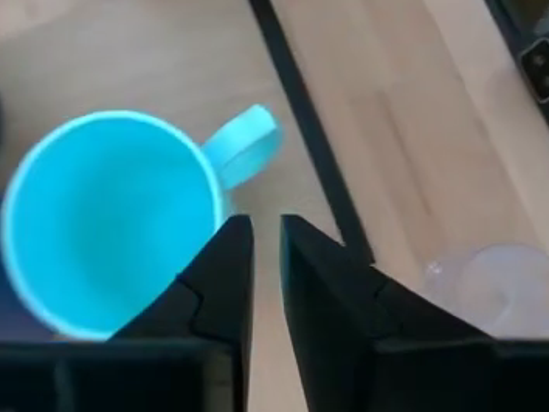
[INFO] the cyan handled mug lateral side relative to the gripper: Left
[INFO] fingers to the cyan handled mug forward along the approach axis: 10.3 cm
